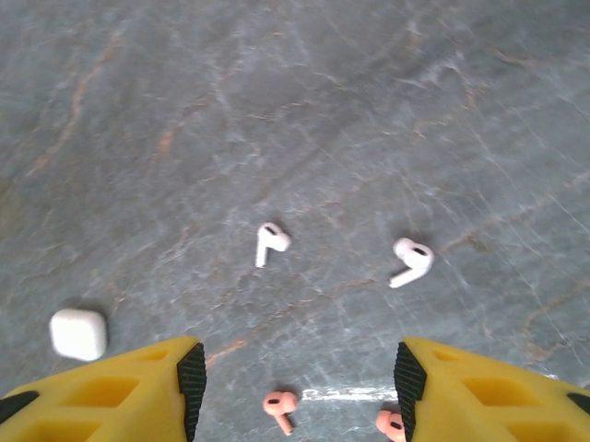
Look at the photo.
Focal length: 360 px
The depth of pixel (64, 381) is seven centimetres.
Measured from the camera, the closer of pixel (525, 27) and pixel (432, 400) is pixel (432, 400).
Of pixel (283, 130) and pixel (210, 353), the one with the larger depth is pixel (210, 353).
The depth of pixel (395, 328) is twenty-two centimetres.
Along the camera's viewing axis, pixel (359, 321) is twenty-three centimetres out.
